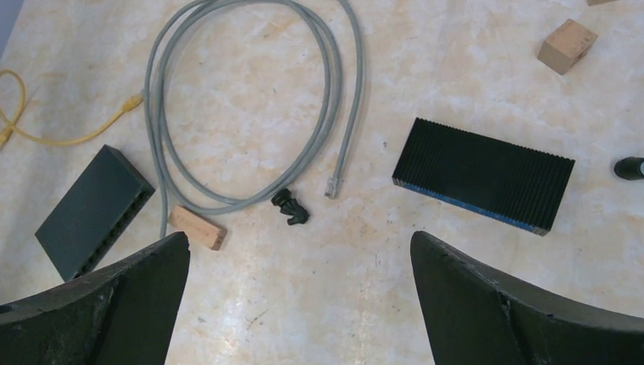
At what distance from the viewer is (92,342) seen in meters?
0.078

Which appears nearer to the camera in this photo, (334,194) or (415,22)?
(334,194)

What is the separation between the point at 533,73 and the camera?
371 millimetres

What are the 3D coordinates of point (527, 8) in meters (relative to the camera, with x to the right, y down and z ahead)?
(0.213, -0.181, 0.390)

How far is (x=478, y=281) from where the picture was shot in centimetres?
9.4

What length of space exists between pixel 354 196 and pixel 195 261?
0.666ft

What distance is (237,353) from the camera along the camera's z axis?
38.7 cm

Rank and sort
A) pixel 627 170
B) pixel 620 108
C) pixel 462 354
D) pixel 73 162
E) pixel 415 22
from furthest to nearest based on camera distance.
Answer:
1. pixel 73 162
2. pixel 415 22
3. pixel 620 108
4. pixel 627 170
5. pixel 462 354

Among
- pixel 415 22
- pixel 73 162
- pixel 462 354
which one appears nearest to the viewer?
pixel 462 354

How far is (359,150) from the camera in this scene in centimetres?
40.5

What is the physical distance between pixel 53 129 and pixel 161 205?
0.869ft

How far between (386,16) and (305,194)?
9.01 inches

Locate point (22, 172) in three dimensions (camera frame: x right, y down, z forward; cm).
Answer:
(-47.3, -1.6, 56.3)

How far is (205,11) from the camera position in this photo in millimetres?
523

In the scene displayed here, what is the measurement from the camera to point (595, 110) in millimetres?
347

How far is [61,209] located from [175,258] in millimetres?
465

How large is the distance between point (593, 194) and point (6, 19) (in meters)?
0.998

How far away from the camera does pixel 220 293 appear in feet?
1.346

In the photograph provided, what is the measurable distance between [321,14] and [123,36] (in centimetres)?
32.8

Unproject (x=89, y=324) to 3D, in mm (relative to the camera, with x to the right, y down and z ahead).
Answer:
(-50, 31, 77)

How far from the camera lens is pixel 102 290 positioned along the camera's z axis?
3.26 inches

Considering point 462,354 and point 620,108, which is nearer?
point 462,354
